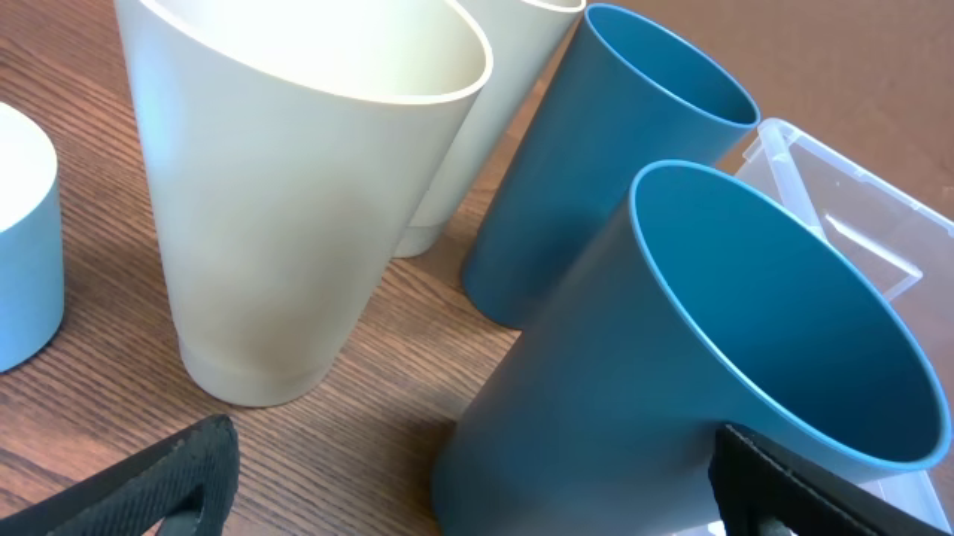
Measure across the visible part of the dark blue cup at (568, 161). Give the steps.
Physical size ≈ 15.9 cm
Edge pixels: (471, 250), (692, 48)
Size in the image = √((692 - 471)² + (250 - 48)²) = 299 px
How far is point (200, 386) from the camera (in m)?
0.202
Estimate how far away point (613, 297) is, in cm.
10.9
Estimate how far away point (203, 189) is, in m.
0.115
